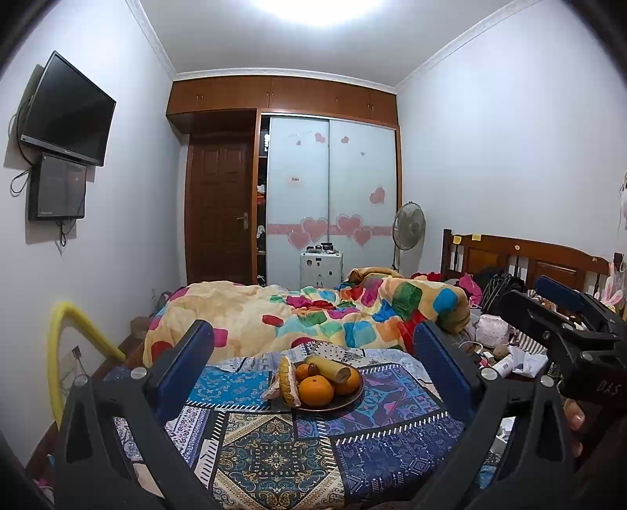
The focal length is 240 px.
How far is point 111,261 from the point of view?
4.043ft

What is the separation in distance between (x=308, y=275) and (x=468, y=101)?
1.97 meters

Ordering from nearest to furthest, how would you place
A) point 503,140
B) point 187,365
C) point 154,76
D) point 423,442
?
point 187,365 → point 423,442 → point 503,140 → point 154,76

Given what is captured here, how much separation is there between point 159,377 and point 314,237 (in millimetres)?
2321

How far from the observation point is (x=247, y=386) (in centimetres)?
45.9

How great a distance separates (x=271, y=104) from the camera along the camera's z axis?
2.08 metres

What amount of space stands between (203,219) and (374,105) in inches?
94.63

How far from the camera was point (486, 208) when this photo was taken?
132.0 centimetres

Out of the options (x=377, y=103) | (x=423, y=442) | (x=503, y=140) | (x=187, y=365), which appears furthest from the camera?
(x=377, y=103)

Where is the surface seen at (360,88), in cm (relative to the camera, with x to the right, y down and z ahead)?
(52.5, -187.7, 221.5)

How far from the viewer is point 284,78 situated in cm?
205.3

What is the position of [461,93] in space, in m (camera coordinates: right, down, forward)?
(1.173, -1.272, 1.316)

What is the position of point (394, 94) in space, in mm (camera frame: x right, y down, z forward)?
(966, -1902, 2295)

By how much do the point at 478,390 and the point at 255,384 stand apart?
511mm

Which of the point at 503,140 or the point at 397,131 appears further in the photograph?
the point at 397,131

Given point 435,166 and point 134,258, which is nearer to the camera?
point 134,258

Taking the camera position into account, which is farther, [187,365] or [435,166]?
[435,166]

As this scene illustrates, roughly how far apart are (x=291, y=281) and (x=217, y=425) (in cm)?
204.2

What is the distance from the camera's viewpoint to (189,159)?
256.1 centimetres

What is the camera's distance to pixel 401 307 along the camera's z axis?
0.94 meters

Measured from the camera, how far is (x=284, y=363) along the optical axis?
43.3cm

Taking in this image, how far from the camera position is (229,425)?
33.3 centimetres

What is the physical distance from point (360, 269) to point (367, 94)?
6.884ft
